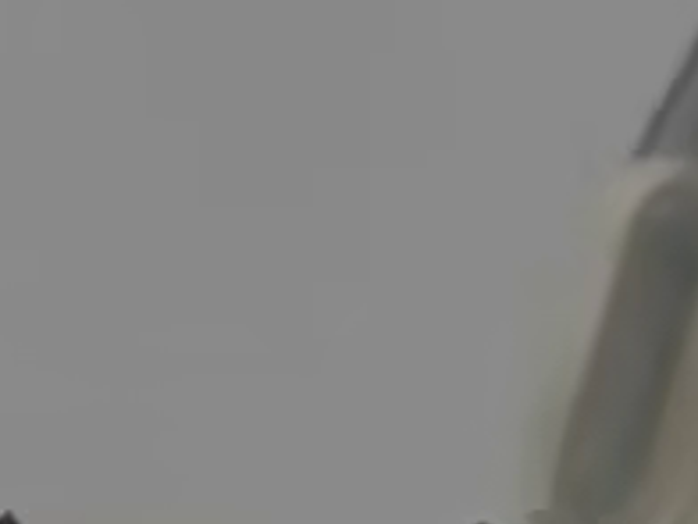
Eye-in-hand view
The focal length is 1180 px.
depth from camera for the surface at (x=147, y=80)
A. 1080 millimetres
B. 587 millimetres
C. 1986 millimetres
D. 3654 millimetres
B
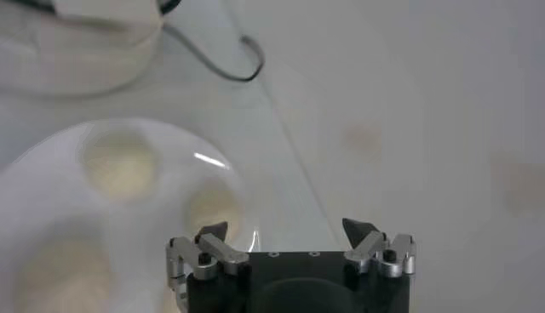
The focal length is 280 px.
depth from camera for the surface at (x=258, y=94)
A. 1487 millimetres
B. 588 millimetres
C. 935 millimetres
B
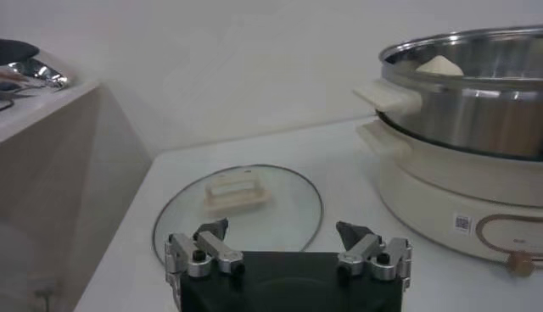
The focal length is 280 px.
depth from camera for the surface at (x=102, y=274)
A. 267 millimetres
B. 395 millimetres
B
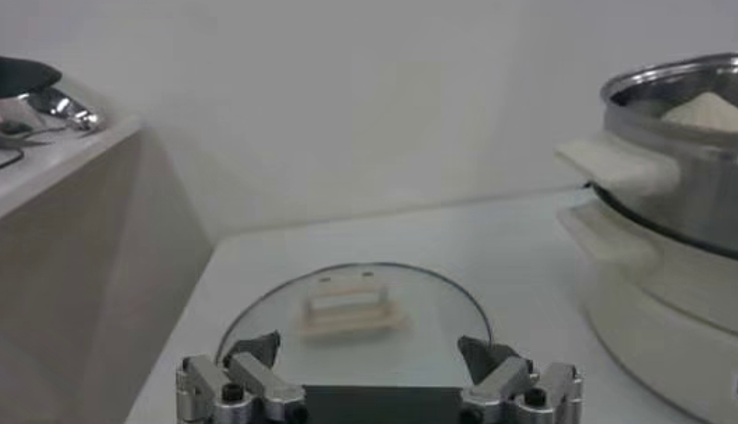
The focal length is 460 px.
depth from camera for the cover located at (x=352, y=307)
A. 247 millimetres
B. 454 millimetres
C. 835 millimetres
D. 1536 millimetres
B
